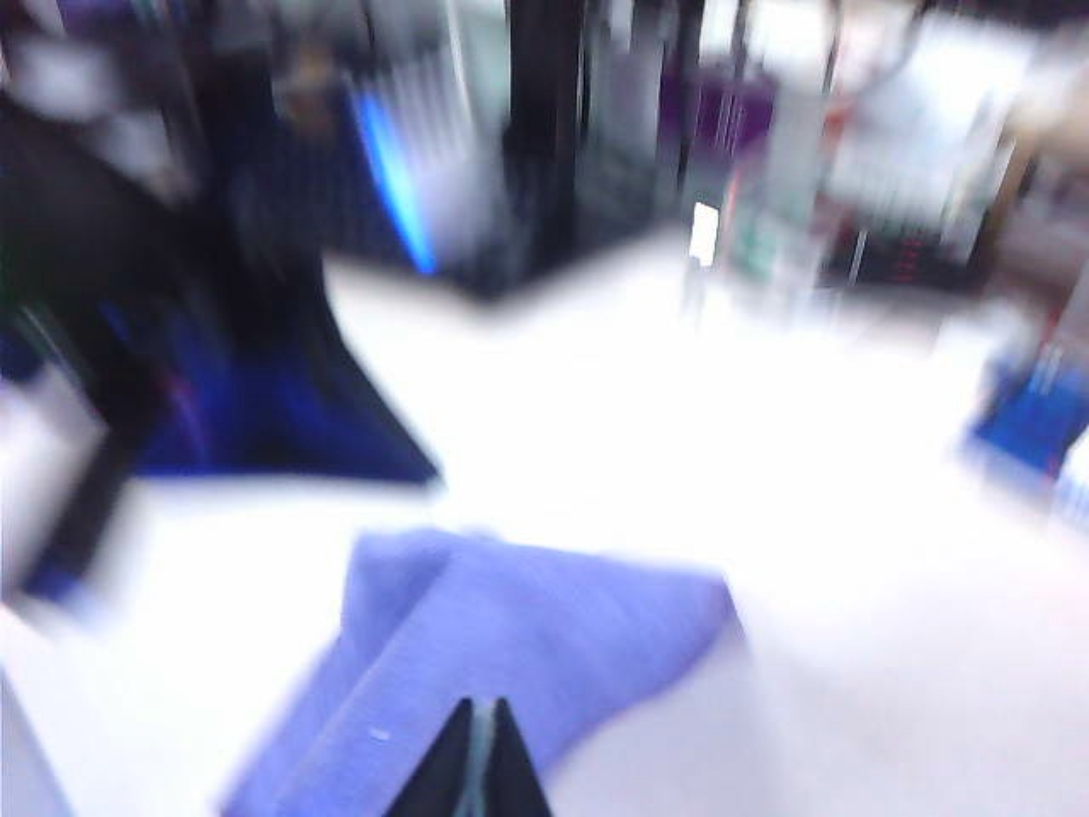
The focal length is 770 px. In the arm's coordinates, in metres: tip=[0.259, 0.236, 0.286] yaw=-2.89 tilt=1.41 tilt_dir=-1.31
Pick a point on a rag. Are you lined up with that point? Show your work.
Rag: pixel (511, 649)
Going straight down, the gripper lands: below the picture
Error right in the picture ≈ -0.018 m
Error up in the picture ≈ 0.139 m
Picture right, in the arm's axes = (cos(yaw), sin(yaw)) = (cos(-2.89), sin(-2.89)) = (-0.969, -0.249)
Picture up, in the arm's axes = (-sin(yaw), cos(yaw)) = (0.249, -0.969)
Move = error right × picture right + error up × picture up = -0.018 × (-0.969, -0.249) + 0.139 × (0.249, -0.969) = (0.052, -0.130) m
Goal = tip + move = (0.259, 0.236) + (0.052, -0.130) = (0.311, 0.106) m
Length of the move = √(0.052² + (-0.130)²) = 0.140 m
Lined up (within 0.02 m)? 0.140 ≥ 0.02, so no
